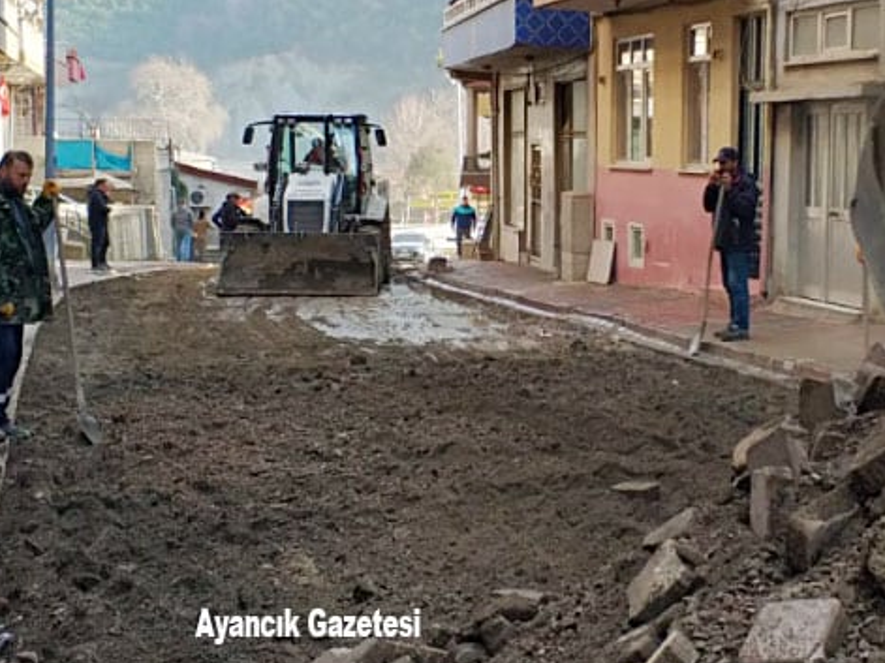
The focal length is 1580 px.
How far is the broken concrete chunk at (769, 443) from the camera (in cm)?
592.2
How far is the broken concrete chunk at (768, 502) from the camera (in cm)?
526.6
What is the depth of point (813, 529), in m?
4.902
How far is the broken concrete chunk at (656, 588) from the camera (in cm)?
509.2
